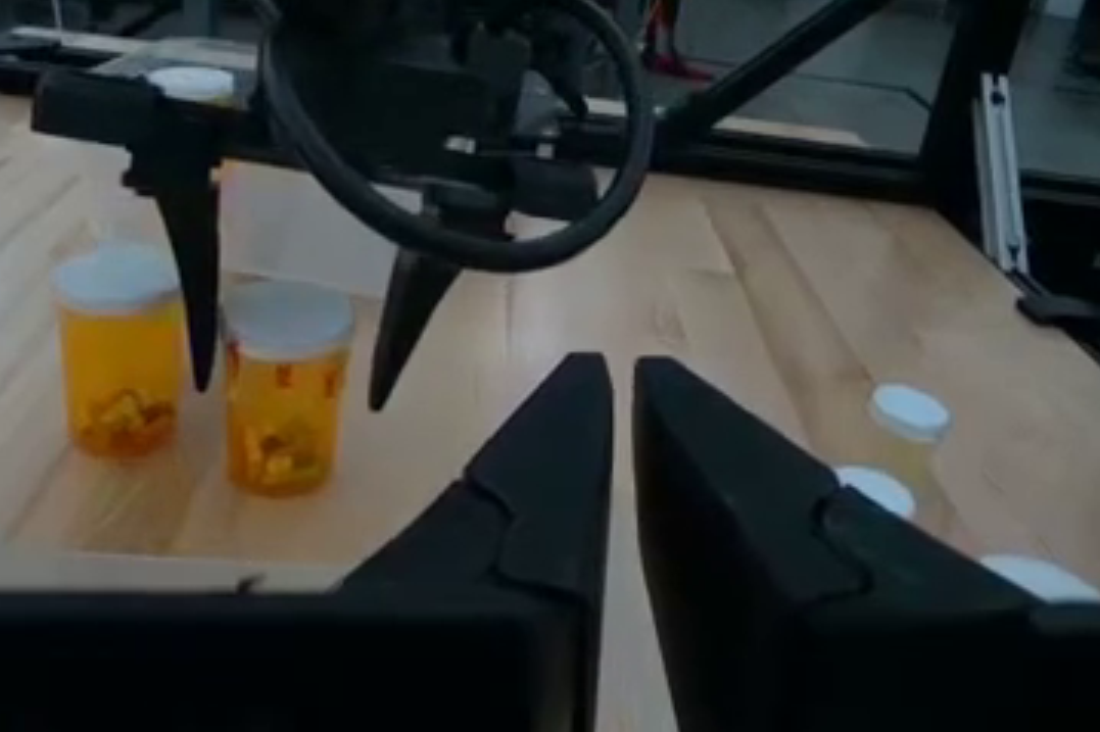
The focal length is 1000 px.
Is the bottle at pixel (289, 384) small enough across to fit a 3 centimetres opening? No
